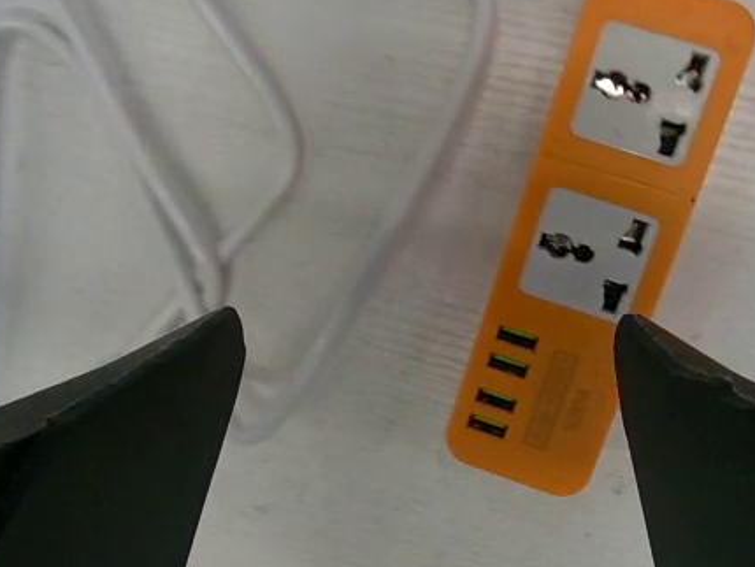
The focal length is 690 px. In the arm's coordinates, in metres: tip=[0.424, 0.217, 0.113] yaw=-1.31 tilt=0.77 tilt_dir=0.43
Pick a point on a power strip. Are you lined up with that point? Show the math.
Power strip: pixel (659, 55)
Going straight down, the gripper lands at: (482, 267)
Error right in the picture ≈ 0.053 m
Error up in the picture ≈ 0.067 m
Picture right, in the arm's axes = (cos(yaw), sin(yaw)) = (cos(-1.31), sin(-1.31)) = (0.258, -0.966)
Picture up, in the arm's axes = (-sin(yaw), cos(yaw)) = (0.966, 0.258)
Move = error right × picture right + error up × picture up = 0.053 × (0.258, -0.966) + 0.067 × (0.966, 0.258) = (0.078, -0.034) m
New position = tip + move = (0.424, 0.217) + (0.078, -0.034) = (0.502, 0.183) m
Length of the move = √(0.078² + (-0.034)²) = 0.085 m
Lined up (within 0.02 m)? 0.085 ≥ 0.02, so no
